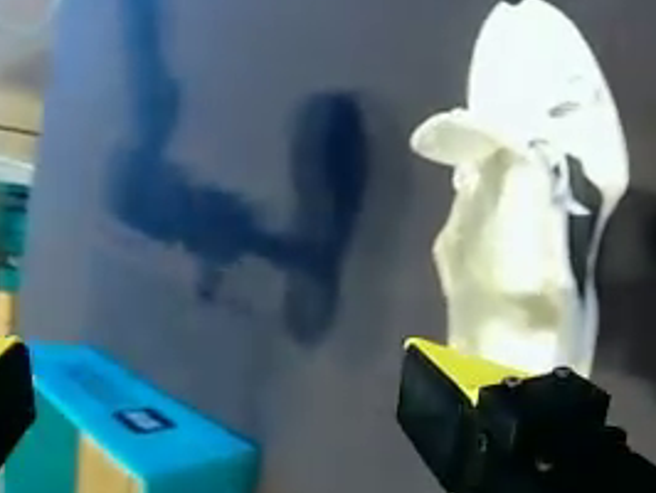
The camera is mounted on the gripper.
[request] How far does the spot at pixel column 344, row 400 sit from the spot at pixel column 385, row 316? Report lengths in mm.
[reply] Just about 87 mm.
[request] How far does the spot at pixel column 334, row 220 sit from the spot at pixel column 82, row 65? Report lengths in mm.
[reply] Just about 601 mm.
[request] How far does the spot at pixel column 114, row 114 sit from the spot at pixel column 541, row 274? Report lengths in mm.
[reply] Just about 645 mm.
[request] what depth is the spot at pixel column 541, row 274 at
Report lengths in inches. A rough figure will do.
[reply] 11 in from the camera.
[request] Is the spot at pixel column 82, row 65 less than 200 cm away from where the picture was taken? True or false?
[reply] True
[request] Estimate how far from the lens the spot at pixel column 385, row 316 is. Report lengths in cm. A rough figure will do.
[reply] 44 cm or so.
